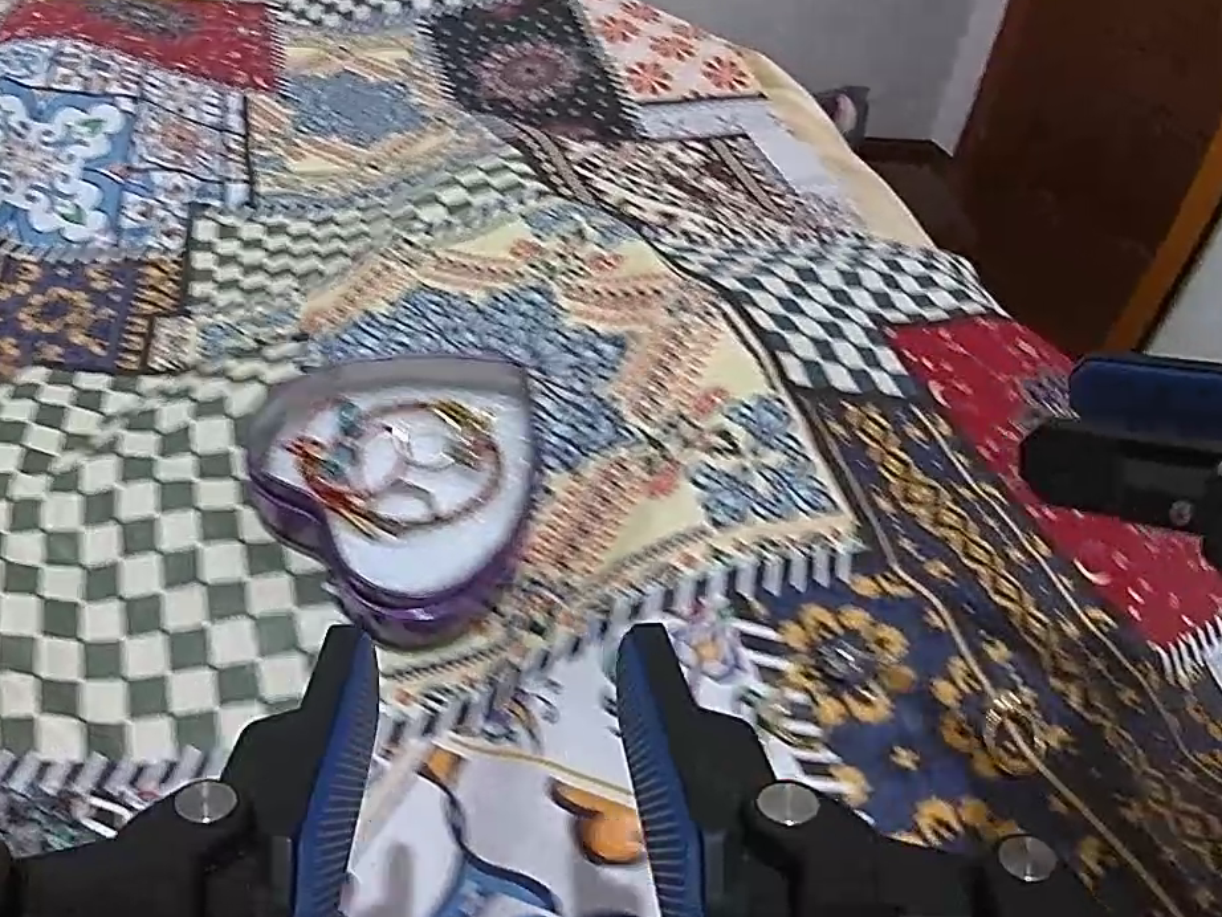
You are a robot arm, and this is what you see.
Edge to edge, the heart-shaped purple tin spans 9.0 cm.
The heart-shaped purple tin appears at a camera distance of 25.7 cm.
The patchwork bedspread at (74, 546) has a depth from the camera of 25.5 cm.
